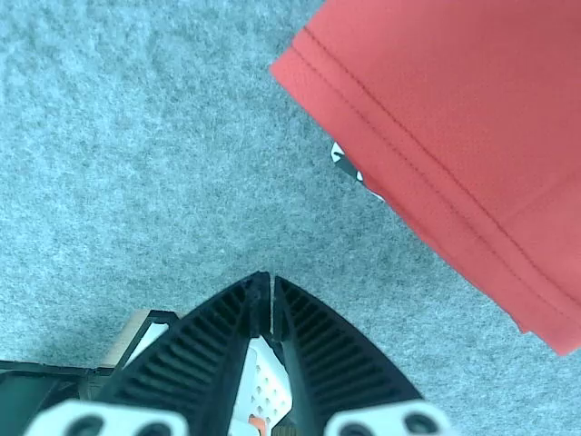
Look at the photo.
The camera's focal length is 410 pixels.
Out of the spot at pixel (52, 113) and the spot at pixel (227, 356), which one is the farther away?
the spot at pixel (52, 113)

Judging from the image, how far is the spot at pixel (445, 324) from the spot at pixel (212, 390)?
19.2 centimeters

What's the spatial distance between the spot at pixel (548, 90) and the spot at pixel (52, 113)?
21.7 centimeters

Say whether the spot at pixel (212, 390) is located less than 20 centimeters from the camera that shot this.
yes

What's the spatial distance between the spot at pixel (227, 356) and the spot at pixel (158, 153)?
13.5 centimeters

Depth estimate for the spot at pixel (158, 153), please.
20.2 centimeters

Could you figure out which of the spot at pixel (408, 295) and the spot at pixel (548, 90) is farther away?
the spot at pixel (408, 295)

